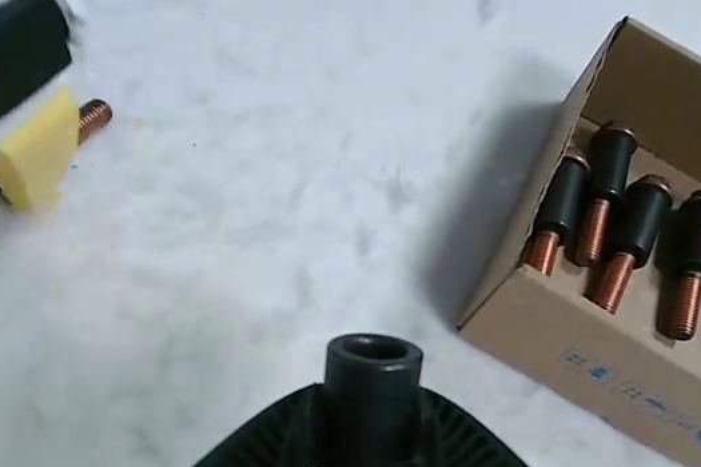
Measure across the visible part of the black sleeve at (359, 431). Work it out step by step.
Physical span: about 2.0 cm
Edges: (323, 430), (417, 435)
Span in pixels = sqrt((417 - 323)^2 + (435 - 430)^2) = 94 px
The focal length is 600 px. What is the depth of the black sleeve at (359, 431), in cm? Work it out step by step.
Depth = focal length * physical span / span in pixels = 600 * 2.0 / 94 = 12.8 cm
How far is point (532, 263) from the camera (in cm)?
23.0
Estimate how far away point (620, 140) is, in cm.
26.0
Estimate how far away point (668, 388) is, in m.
0.187
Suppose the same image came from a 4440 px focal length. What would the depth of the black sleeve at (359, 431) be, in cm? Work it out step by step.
Depth = focal length * physical span / span in pixels = 4440 * 2.0 / 94 = 94.5 cm
